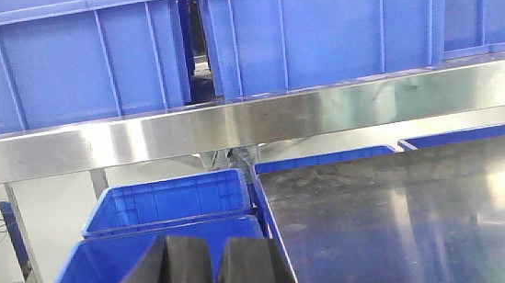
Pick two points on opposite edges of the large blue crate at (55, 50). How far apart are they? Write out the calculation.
Physical size ≈ 15.3 cm
Endpoints: (48, 5), (67, 122)
Size in the image = √((67 − 48)² + (122 − 5)²) = 119 px
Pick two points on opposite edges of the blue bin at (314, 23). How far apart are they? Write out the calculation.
Physical size ≈ 32.1 cm
Endpoints: (206, 42), (443, 2)
Size in the image = √((443 − 206)² + (42 − 2)²) = 240 px
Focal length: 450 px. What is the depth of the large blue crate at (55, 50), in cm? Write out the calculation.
Depth = focal length × physical size ÷ size in the image = 450 × 15.3 ÷ 119 = 57.9 cm
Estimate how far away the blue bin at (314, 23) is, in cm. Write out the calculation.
Depth = focal length × physical size ÷ size in the image = 450 × 32.1 ÷ 240 = 60.2 cm
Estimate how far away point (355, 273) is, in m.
0.380
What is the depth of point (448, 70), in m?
0.575
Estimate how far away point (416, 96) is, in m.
0.585
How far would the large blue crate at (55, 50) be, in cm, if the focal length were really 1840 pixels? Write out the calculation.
Depth = focal length × physical size ÷ size in the image = 1840 × 15.3 ÷ 119 = 236.6 cm
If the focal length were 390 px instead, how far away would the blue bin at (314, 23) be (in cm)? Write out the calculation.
Depth = focal length × physical size ÷ size in the image = 390 × 32.1 ÷ 240 = 52.2 cm
